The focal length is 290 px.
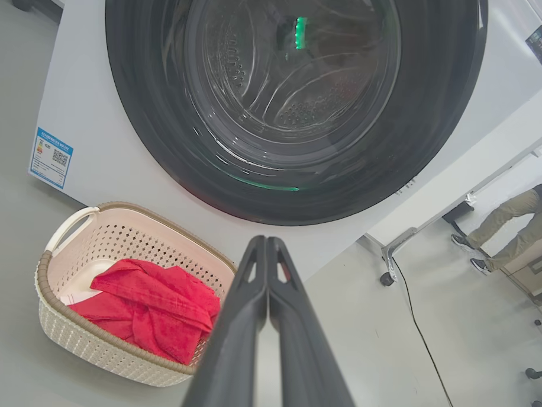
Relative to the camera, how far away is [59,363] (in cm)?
38.7

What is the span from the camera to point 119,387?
0.424 metres

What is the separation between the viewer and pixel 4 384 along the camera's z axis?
33.4cm

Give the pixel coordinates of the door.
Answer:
[433, 105]

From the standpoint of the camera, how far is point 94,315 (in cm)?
37.4

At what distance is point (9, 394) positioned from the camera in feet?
1.094

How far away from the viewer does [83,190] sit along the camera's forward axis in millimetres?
471

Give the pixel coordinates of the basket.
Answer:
(78, 336)

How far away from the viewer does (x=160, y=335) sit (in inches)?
15.04

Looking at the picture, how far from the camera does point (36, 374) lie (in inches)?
14.32
